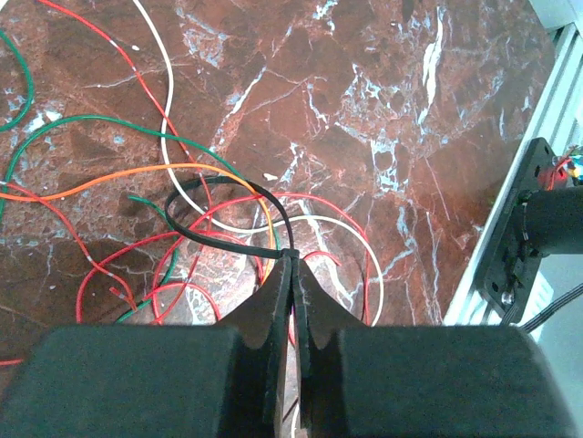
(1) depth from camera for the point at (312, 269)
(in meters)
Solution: The camera is 0.237 meters from the point at (312, 269).
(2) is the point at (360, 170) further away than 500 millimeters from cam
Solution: no
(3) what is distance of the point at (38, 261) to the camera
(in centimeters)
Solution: 16.4 centimeters or so.
